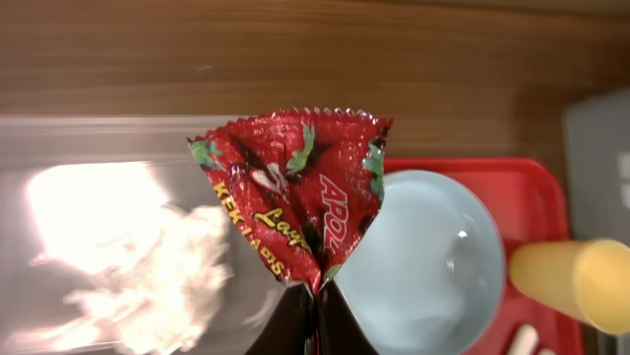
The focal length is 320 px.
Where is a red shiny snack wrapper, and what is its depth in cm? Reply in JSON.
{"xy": [289, 162], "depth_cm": 10.0}
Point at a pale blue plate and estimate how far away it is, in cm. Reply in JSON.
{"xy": [420, 276], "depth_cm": 32.4}
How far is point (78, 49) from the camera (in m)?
0.30
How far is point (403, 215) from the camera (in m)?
0.33
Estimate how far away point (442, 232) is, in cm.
33.3
